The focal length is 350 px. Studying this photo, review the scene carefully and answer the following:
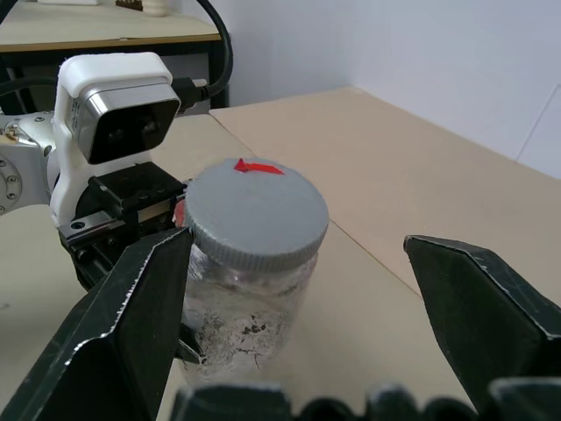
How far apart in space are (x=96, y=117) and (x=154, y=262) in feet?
0.29

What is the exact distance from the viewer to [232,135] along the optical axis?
577 millimetres

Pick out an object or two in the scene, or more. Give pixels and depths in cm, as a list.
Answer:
- lid (255,213): 11.1 cm

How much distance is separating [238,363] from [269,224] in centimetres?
6.7

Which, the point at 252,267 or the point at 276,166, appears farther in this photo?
the point at 276,166

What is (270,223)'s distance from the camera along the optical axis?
0.11 meters

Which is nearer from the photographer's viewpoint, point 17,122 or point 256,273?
point 256,273

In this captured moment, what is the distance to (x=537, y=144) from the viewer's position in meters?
0.55

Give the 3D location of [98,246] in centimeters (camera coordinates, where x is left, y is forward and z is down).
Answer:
(8.2, 15.9, 1.7)

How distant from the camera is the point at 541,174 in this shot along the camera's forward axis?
56.2 cm

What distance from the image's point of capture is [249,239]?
0.331 ft

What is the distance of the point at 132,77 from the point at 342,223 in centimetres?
29.8

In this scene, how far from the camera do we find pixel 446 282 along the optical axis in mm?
81

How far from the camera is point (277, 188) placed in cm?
12.4

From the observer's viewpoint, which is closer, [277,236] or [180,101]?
[277,236]

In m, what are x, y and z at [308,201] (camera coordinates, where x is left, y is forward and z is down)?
(-0.012, 0.119, -0.003)

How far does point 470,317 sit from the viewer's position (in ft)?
0.24
